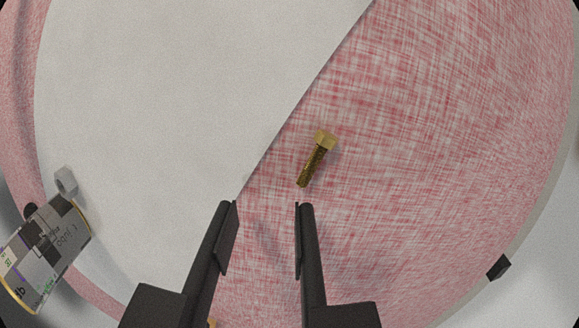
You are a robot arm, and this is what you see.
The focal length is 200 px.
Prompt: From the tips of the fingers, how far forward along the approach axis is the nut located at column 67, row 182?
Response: 1.0 centimeters

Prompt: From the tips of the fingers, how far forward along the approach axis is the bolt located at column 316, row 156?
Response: 1.1 centimeters

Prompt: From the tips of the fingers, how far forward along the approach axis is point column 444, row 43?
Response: 1.7 centimeters

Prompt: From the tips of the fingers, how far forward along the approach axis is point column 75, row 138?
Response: 1.9 centimeters

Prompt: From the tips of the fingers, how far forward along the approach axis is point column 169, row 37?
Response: 1.7 centimeters

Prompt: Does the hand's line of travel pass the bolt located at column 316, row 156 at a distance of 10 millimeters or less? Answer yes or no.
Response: No

